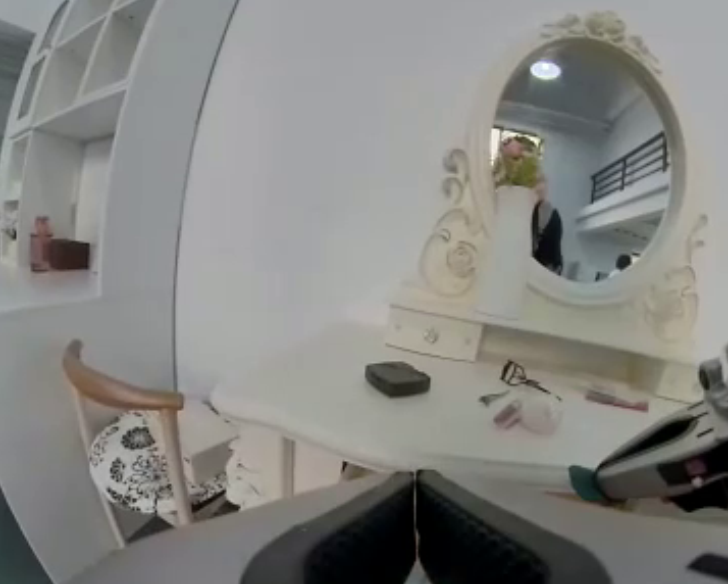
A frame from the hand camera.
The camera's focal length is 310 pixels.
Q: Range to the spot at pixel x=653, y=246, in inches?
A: Estimated at 20.2 inches.
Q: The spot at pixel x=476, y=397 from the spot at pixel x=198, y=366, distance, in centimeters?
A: Close to 83.0 centimeters.
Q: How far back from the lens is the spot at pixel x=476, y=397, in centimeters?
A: Depth: 36.2 centimeters.
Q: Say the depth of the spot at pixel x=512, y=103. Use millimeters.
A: The depth is 588 millimeters.
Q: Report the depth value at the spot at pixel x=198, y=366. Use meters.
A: That's 0.877 meters.
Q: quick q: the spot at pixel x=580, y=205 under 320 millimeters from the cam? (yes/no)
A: no
